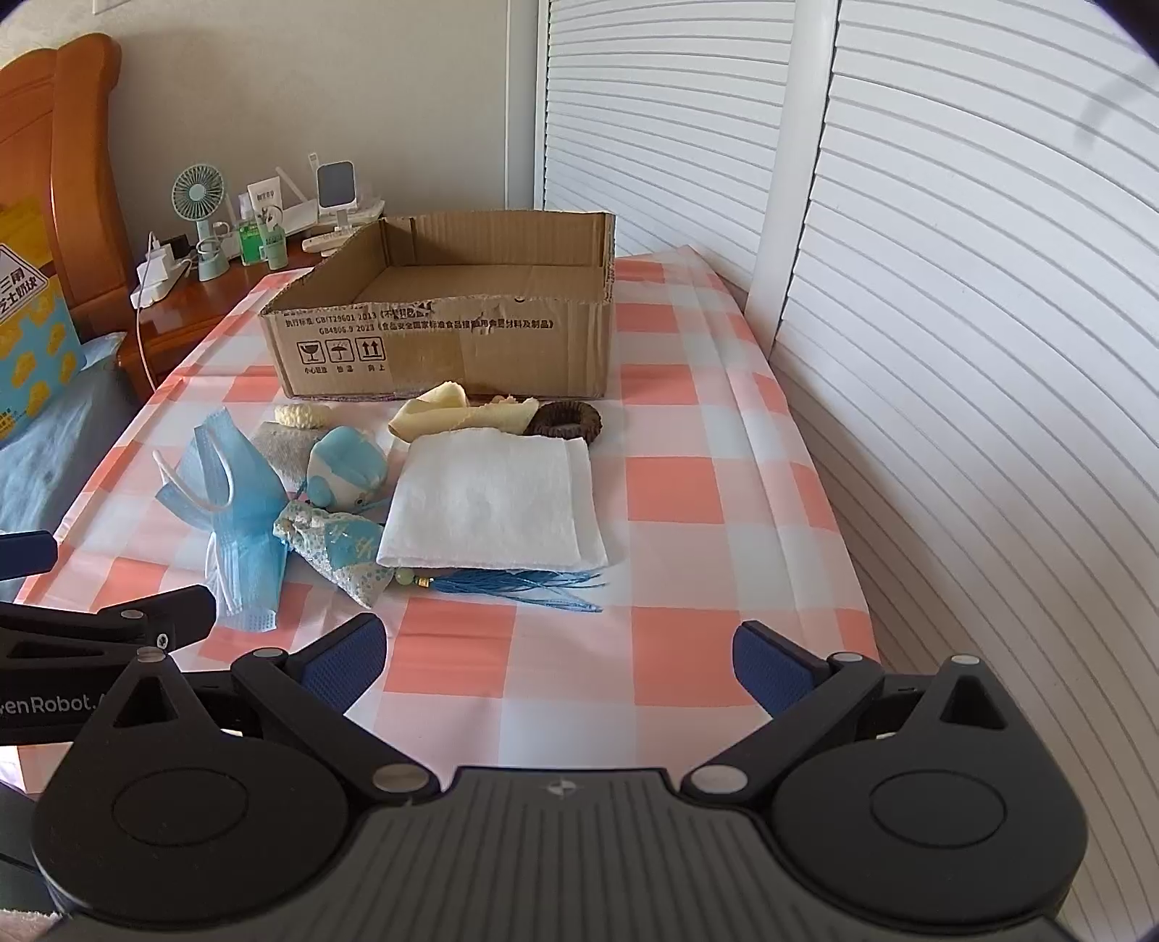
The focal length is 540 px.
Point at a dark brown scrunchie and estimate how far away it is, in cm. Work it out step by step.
Pixel: (557, 420)
Edges: (534, 415), (601, 426)
Apparent size = √((601 − 534)² + (426 − 415)²) = 68 px
Real size ≈ 4.4 cm
Depth = focal length × real size ÷ apparent size = 540 × 4.4 ÷ 68 = 34.9 cm
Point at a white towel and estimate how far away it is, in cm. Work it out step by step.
Pixel: (480, 498)
Edges: (393, 496), (592, 501)
Apparent size = √((592 − 393)² + (501 − 496)²) = 199 px
Real size ≈ 11.1 cm
Depth = focal length × real size ÷ apparent size = 540 × 11.1 ÷ 199 = 30.1 cm
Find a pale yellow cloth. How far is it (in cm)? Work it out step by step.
Pixel: (440, 410)
Edges: (395, 414), (539, 404)
Apparent size = √((539 − 395)² + (414 − 404)²) = 144 px
Real size ≈ 9.1 cm
Depth = focal length × real size ÷ apparent size = 540 × 9.1 ÷ 144 = 34.1 cm
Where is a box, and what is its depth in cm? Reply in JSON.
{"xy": [492, 302], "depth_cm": 32.7}
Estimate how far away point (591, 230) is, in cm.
51.8
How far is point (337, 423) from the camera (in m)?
0.369
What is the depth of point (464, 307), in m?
0.330
